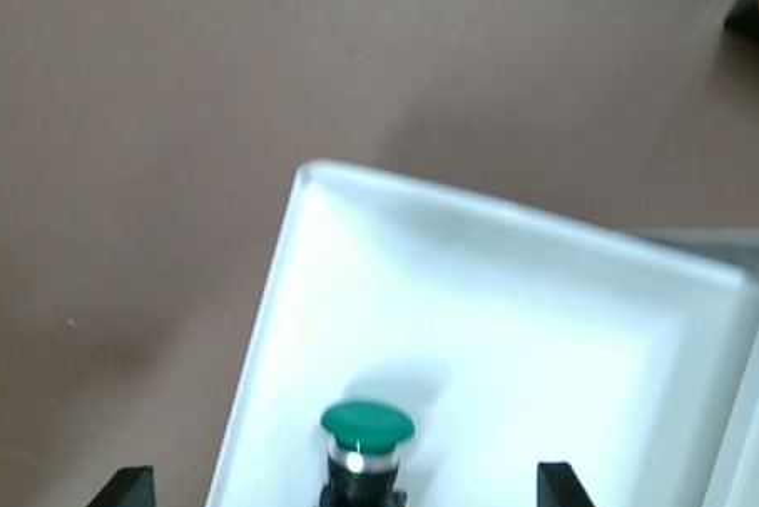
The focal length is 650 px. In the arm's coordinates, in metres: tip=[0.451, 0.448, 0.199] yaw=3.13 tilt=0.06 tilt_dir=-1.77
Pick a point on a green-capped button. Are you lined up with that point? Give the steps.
Green-capped button: pixel (363, 425)
Where the gripper would land: (358, 360)
Offset right in the image ≈ 0.003 m
Offset up in the image ≈ -0.019 m
Image right, in the arm's axes = (cos(yaw), sin(yaw)) = (cos(3.13), sin(3.13)) = (-1.000, 0.012)
Image up, in the arm's axes = (-sin(yaw), cos(yaw)) = (-0.012, -1.000)
Move = offset right × image right + offset up × image up = 0.003 × (-1.000, 0.012) + (-0.019) × (-0.012, -1.000) = (-0.003, 0.019) m
New position = tip + move = (0.451, 0.448) + (-0.003, 0.019) = (0.448, 0.467) m
Distance to move = √((-0.003)² + 0.019²) = 0.019 m
Lined up (within 0.02 m)? 0.019 < 0.02, so yes
